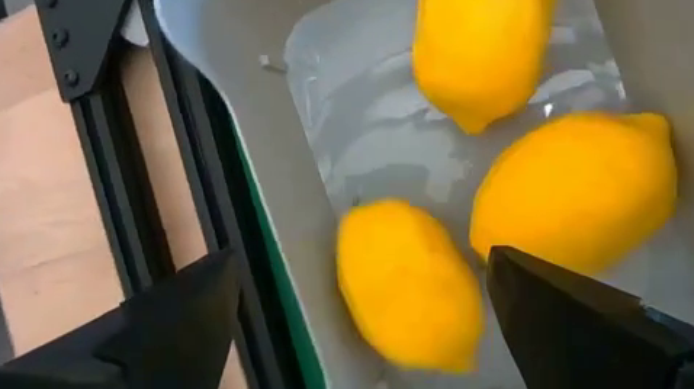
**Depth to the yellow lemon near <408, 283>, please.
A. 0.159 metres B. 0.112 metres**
A.

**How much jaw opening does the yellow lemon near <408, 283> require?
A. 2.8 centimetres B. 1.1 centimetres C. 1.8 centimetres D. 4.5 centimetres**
D.

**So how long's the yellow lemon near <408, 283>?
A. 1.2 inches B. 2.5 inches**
B.

